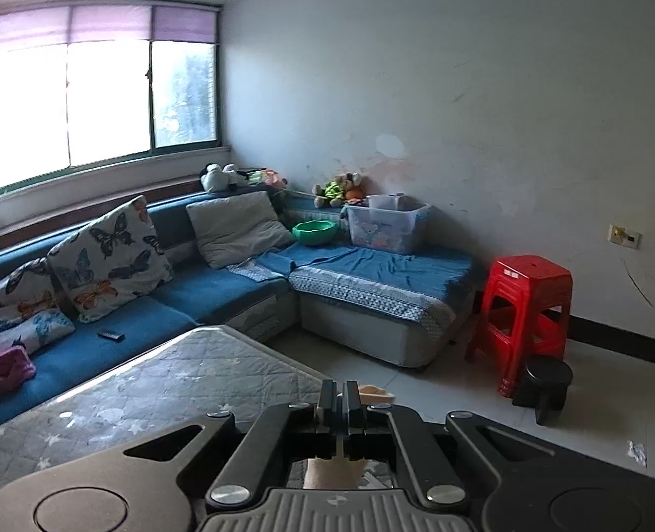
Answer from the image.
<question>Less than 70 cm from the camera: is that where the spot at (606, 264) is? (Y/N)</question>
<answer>N</answer>
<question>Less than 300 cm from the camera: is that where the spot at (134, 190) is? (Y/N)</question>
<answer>Y</answer>
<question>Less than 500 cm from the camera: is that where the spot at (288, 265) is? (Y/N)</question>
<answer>Y</answer>
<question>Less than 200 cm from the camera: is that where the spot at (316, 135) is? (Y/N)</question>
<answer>N</answer>
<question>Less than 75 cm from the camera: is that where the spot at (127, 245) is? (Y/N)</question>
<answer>N</answer>
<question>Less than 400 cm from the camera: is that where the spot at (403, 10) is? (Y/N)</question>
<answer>Y</answer>
